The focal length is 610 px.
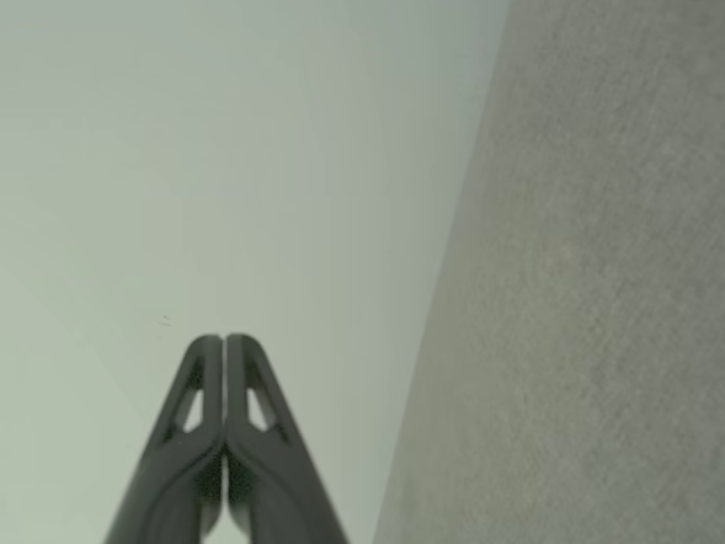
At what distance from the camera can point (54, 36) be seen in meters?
0.512

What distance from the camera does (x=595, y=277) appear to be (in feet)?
0.835

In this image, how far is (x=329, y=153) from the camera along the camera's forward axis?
619 millimetres

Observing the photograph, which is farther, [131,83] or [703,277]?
[131,83]

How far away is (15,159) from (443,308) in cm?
44.7

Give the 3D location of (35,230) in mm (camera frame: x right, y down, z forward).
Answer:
(-354, -49, 605)

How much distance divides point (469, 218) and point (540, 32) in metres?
0.115

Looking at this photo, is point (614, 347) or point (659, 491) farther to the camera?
point (614, 347)

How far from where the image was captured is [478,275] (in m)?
0.368

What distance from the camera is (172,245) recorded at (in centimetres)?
64.1

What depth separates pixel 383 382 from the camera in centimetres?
79.9

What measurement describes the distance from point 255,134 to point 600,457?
447 millimetres

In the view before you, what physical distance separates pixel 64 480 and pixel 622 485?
0.819 metres

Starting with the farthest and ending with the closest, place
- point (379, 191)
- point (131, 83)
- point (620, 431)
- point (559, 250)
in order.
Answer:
point (379, 191), point (131, 83), point (559, 250), point (620, 431)

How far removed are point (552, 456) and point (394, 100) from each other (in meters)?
0.409

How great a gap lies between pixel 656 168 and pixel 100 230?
21.40 inches

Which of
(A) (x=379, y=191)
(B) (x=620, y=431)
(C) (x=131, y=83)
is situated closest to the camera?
(B) (x=620, y=431)

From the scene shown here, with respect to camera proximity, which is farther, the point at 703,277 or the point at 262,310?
the point at 262,310

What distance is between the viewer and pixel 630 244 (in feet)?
0.772

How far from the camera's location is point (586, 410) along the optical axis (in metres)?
0.255

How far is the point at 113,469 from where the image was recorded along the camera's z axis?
81.3 centimetres

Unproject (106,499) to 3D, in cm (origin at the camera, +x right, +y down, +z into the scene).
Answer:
(-38.5, 34.8, 84.2)

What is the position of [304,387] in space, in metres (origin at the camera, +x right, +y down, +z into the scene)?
(-0.074, 0.149, 0.781)
